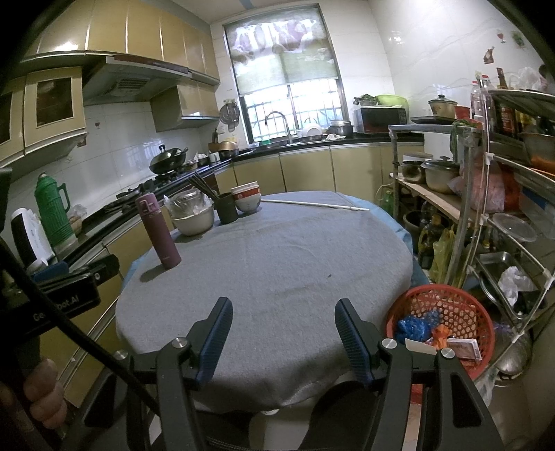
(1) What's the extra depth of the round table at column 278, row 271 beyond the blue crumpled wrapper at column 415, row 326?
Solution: 4.9 inches.
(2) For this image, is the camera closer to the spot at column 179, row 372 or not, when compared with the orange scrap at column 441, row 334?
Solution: Yes.
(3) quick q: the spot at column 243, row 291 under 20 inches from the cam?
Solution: Yes.
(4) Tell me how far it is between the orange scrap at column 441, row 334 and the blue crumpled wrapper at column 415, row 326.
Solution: 3.1 inches.
